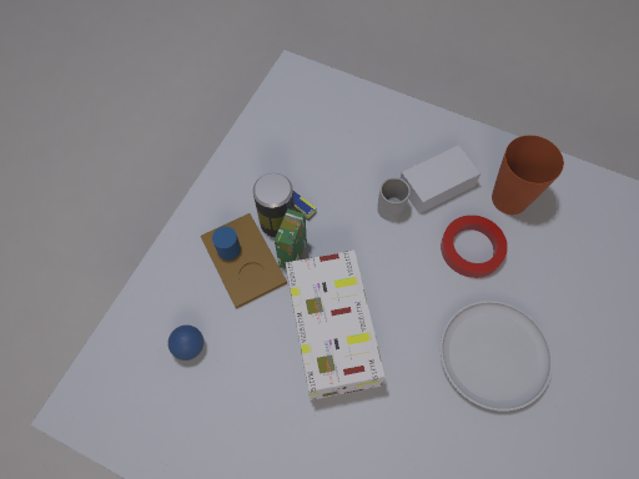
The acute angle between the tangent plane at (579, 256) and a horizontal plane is 0 deg.
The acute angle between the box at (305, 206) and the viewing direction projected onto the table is 48 deg.
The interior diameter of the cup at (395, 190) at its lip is 4.7 centimetres.
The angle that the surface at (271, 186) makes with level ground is 0 deg.
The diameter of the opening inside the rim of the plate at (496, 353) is 17.2 centimetres.
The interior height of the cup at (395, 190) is 6.2 centimetres.
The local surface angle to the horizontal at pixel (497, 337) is 0 deg.
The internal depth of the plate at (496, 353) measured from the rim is 1.5 centimetres.
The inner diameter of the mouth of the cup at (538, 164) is 9.4 centimetres.
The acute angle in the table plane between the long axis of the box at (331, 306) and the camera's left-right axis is 79 deg.
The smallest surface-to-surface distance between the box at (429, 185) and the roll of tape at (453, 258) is 4.9 centimetres.
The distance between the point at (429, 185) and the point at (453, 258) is 14.1 centimetres.
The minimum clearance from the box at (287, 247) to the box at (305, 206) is 4.1 centimetres.
